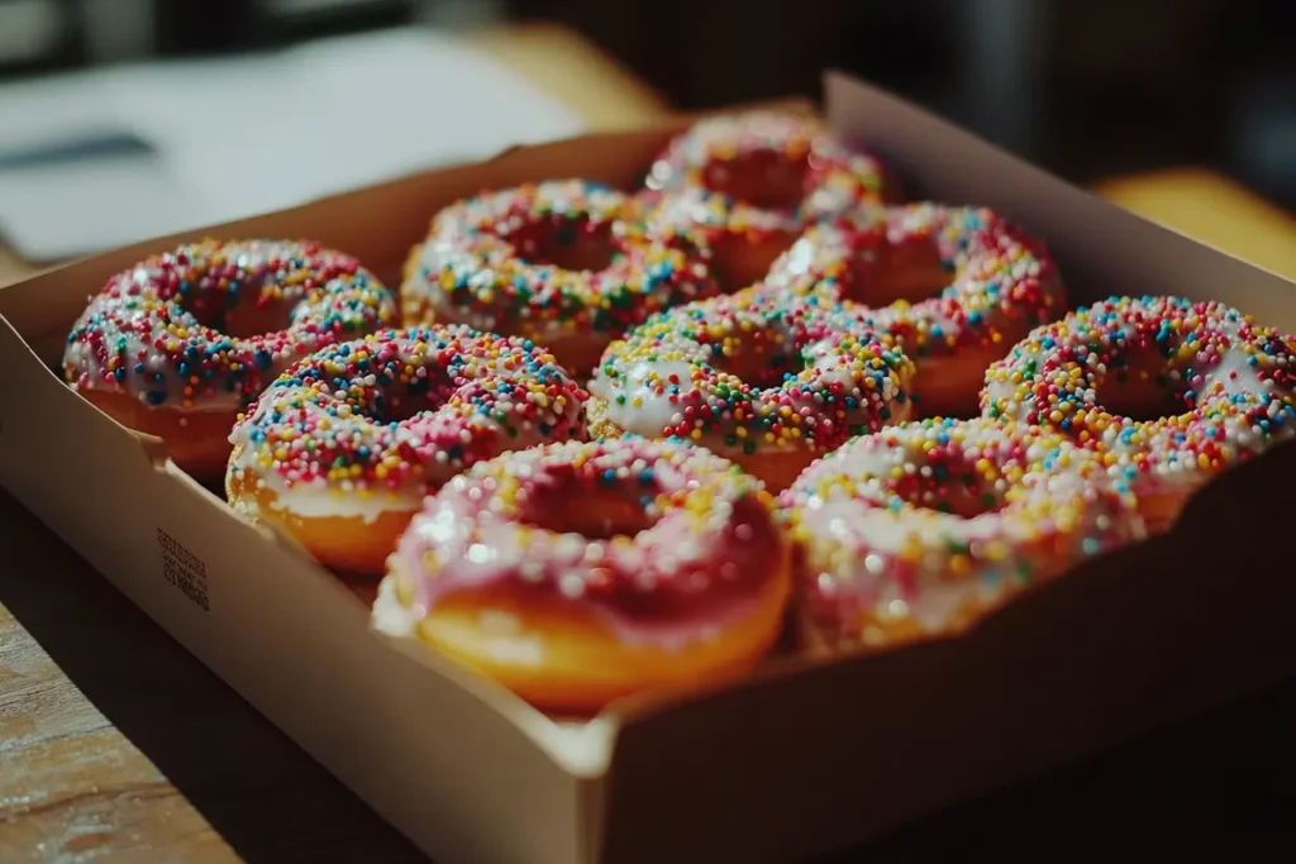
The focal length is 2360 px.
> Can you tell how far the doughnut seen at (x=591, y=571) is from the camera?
517 millimetres
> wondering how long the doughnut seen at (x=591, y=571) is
90 millimetres
